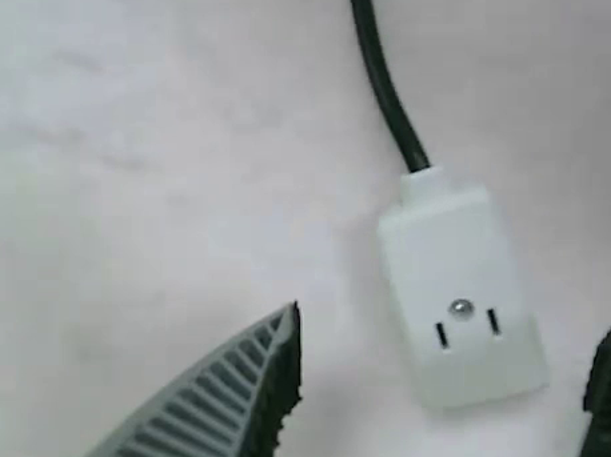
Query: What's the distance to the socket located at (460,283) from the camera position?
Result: Maybe 15 cm.
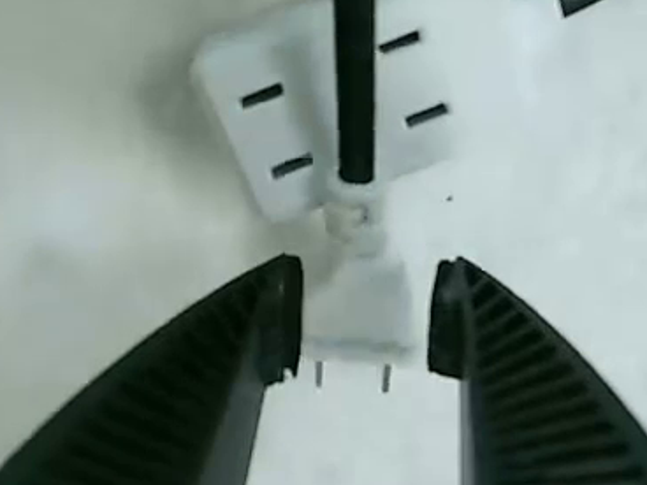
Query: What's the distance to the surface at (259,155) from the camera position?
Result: Maybe 12 cm.
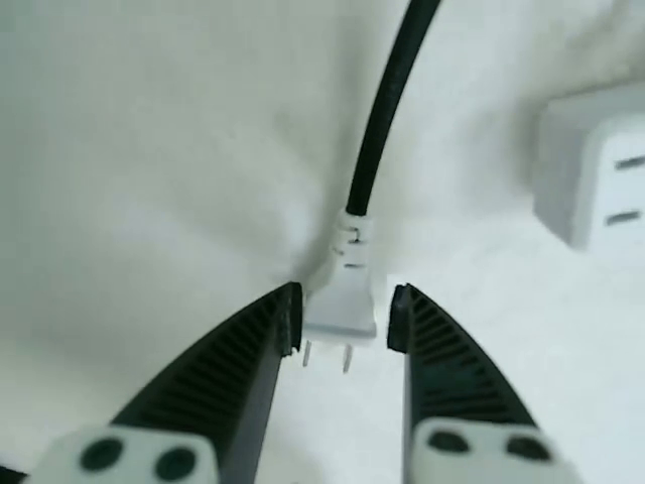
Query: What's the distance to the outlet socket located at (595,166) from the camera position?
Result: Maybe 9 cm.
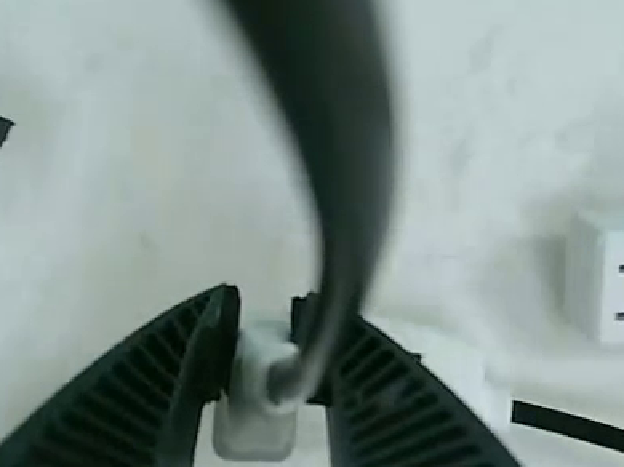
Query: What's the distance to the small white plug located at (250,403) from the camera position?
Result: Maybe 13 cm.
